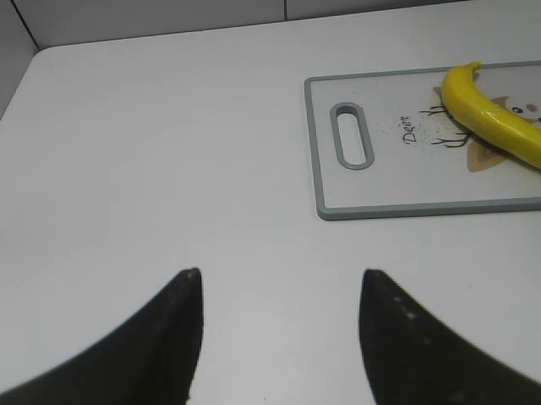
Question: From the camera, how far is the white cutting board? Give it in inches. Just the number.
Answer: 17.4

